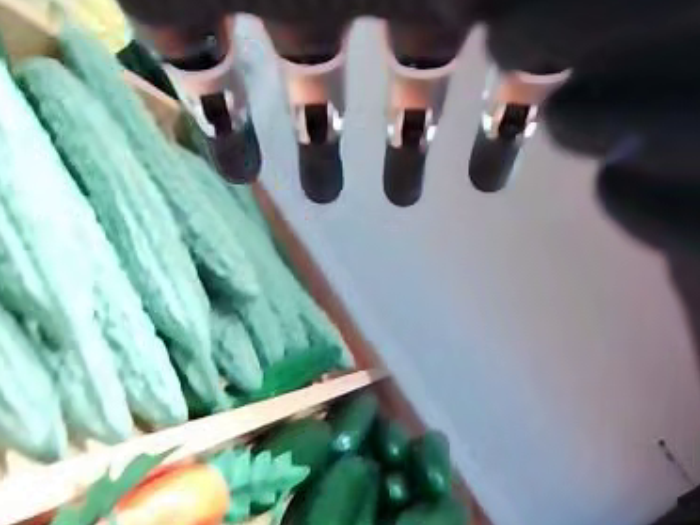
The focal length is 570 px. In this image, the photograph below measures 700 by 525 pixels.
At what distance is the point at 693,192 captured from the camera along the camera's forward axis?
65 mm

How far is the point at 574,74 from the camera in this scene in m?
0.066

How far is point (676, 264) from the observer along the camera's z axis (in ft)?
0.232

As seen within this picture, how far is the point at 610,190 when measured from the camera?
74 mm

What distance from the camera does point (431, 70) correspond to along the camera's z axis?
16.9 centimetres

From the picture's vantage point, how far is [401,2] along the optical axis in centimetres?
7.5

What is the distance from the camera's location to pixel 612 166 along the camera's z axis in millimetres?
73

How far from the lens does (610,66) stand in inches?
2.41
